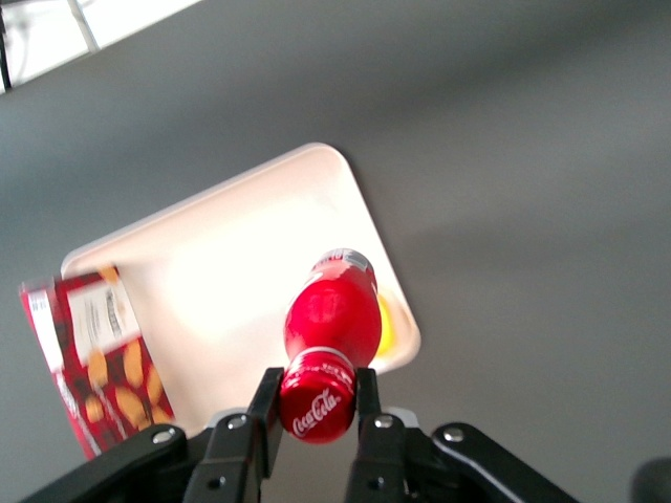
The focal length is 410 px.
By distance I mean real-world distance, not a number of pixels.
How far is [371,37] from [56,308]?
0.414 metres

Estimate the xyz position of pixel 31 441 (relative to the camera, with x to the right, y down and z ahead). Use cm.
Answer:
(-39.4, 24.3, 51.2)

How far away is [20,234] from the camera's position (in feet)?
1.553

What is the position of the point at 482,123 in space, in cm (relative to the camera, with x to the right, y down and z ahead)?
(15.0, -13.6, 42.3)

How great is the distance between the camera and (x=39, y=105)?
45.0cm

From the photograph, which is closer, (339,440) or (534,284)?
(534,284)

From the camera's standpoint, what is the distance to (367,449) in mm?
97

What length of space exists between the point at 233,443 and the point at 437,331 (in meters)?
0.386

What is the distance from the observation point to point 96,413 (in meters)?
0.390

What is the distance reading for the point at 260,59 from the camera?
0.429 m

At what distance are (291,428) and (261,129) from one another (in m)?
0.369

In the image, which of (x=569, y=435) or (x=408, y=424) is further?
(x=569, y=435)

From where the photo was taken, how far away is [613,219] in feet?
1.407

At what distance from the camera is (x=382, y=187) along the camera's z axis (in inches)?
17.29

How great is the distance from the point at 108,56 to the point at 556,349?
0.595 m

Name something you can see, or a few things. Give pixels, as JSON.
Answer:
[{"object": "bottle", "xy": [326, 341]}]

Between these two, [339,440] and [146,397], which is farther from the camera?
[339,440]

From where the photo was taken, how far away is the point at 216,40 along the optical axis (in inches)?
16.88
